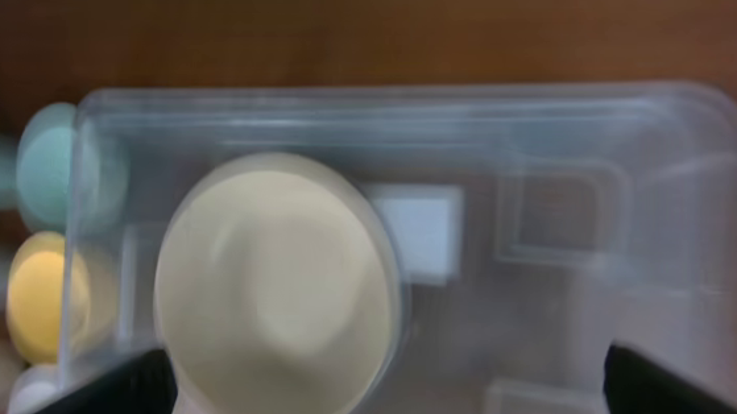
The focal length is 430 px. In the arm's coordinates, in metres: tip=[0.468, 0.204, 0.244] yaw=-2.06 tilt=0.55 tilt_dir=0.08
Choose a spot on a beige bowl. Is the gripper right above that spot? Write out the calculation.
Beige bowl: at (280, 302)
Going straight down, the gripper lands at: (482, 268)
Offset right in the image ≈ -0.166 m
Offset up in the image ≈ -0.033 m
Image right, in the arm's axes = (cos(yaw), sin(yaw)) = (cos(-2.06), sin(-2.06)) = (-0.470, -0.883)
Image up, in the arm's axes = (-sin(yaw), cos(yaw)) = (0.883, -0.470)
Move = offset right × image right + offset up × image up = -0.166 × (-0.470, -0.883) + (-0.033) × (0.883, -0.470) = (0.049, 0.162) m
Target = tip + move = (0.468, 0.204) + (0.049, 0.162) = (0.517, 0.366) m
Distance to move = √(0.049² + 0.162²) = 0.169 m
Lined up (within 0.02 m)? 0.169 ≥ 0.02, so no
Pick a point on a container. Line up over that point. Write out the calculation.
Container: at (566, 187)
Going straight down, the gripper lands at: (482, 268)
Offset right in the image ≈ 0.060 m
Offset up in the image ≈ 0.060 m
Image right, in the arm's axes = (cos(yaw), sin(yaw)) = (cos(-2.06), sin(-2.06)) = (-0.470, -0.883)
Image up, in the arm's axes = (-sin(yaw), cos(yaw)) = (0.883, -0.470)
Move = offset right × image right + offset up × image up = 0.060 × (-0.470, -0.883) + 0.060 × (0.883, -0.470) = (0.025, -0.081) m
Target = tip + move = (0.468, 0.204) + (0.025, -0.081) = (0.493, 0.123) m
Distance to move = √(0.025² + (-0.081)²) = 0.085 m
Lined up to begin with (within 0.02 m)? 0.085 ≥ 0.02, so no
